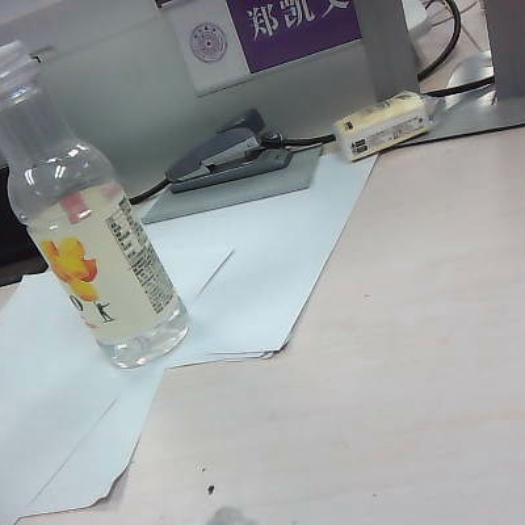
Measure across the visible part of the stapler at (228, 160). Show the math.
True size ≈ 5.2 cm
Edges: (220, 129), (233, 180)
Size in pixels = √((233 − 220)² + (180 − 129)²) = 53 px
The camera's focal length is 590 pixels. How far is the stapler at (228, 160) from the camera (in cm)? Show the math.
Distance from the camera = focal length × true size / size in pixels = 590 × 5.2 / 53 = 57.9 cm
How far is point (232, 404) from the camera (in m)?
0.338
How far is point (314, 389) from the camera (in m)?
0.325
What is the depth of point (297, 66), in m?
0.588
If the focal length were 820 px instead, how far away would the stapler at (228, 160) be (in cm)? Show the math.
Distance from the camera = focal length × true size / size in pixels = 820 × 5.2 / 53 = 80.5 cm
